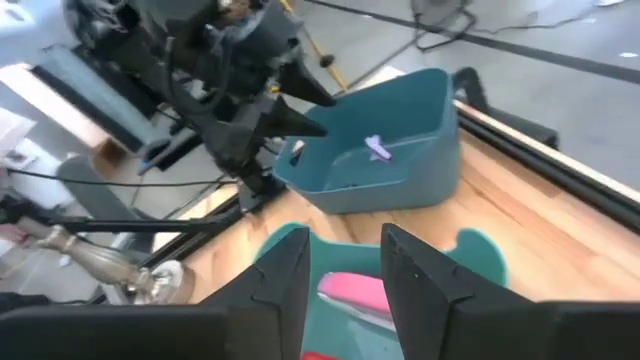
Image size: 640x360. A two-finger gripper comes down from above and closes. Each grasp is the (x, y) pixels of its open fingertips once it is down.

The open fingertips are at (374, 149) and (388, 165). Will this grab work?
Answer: No

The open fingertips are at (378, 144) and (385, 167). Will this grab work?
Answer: No

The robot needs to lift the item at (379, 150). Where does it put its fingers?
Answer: [[368, 162], [396, 148]]

